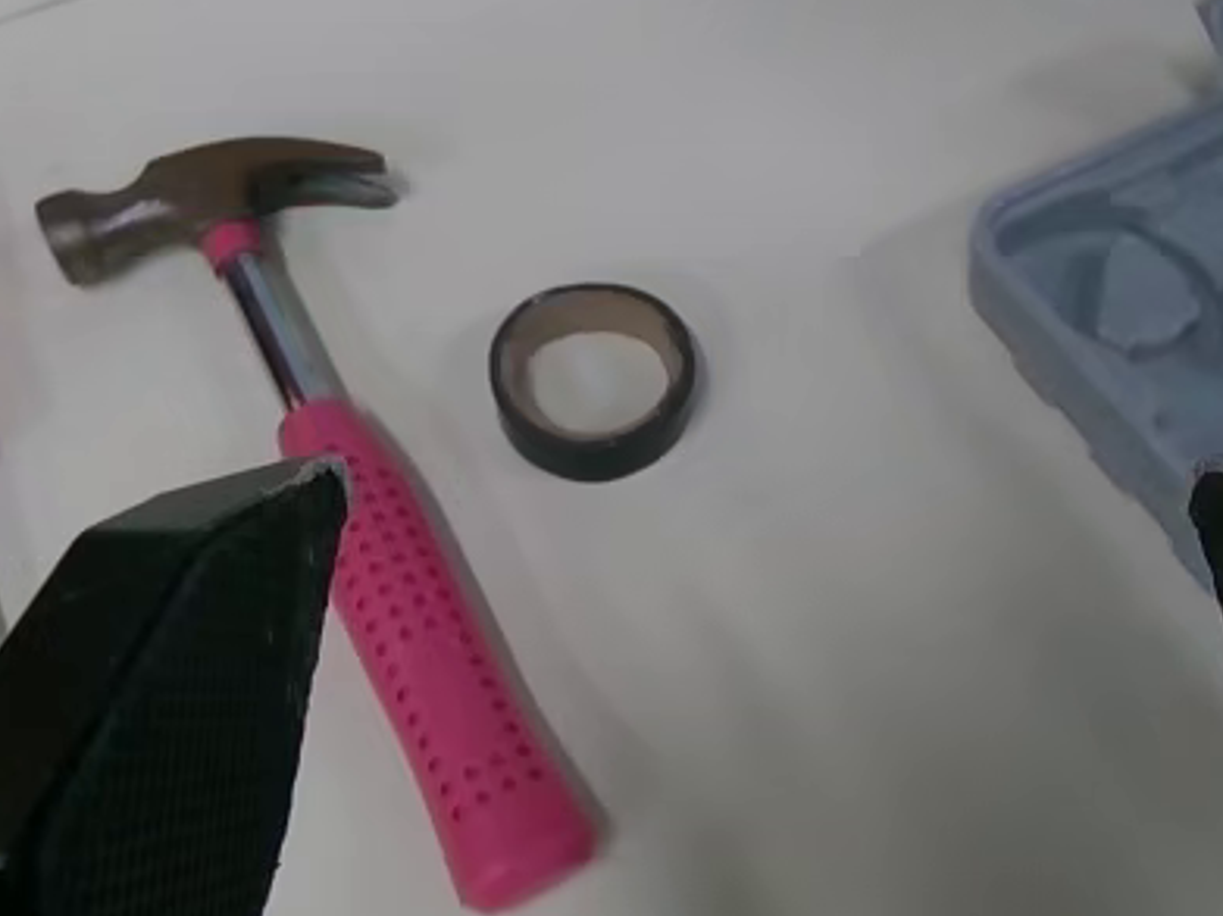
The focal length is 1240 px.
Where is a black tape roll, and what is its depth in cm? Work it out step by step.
Location: (552, 314)
Opposite edges: (492, 382), (695, 382)
Apparent size = 695 - 492 = 203 px
Physical size ~ 4.0 cm
Distance = focal length * physical size / apparent size = 1240 * 4.0 / 203 = 24.4 cm
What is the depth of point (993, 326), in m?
0.258
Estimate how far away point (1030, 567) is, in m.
0.233
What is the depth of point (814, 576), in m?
0.233
